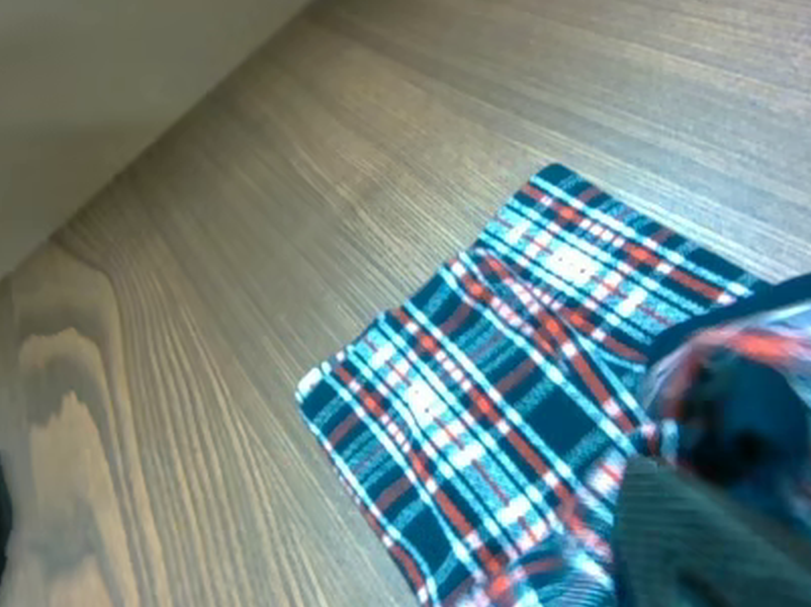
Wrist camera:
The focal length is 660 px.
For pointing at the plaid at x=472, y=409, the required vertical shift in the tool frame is down.
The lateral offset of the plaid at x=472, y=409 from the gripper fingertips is 2 in to the right.
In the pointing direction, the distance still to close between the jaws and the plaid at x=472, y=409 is 6 in.
